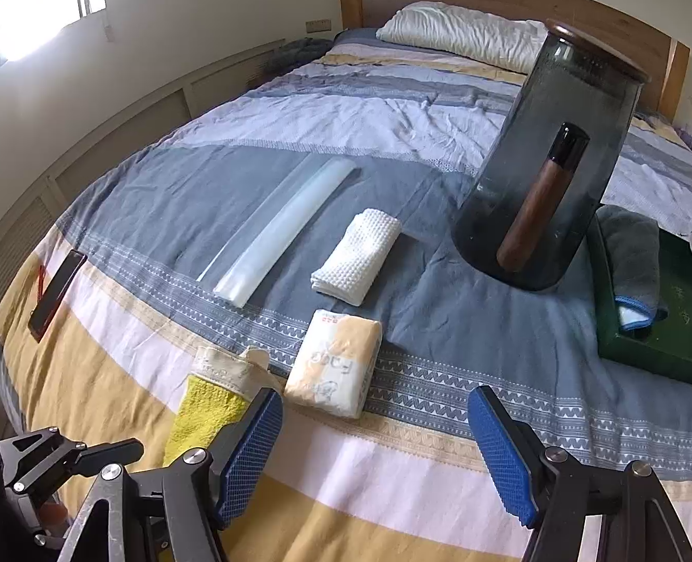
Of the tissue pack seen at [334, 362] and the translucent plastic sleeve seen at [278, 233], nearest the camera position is the tissue pack.
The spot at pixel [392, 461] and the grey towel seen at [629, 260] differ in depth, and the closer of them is the spot at pixel [392, 461].
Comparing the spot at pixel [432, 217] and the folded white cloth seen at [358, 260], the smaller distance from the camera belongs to the folded white cloth seen at [358, 260].
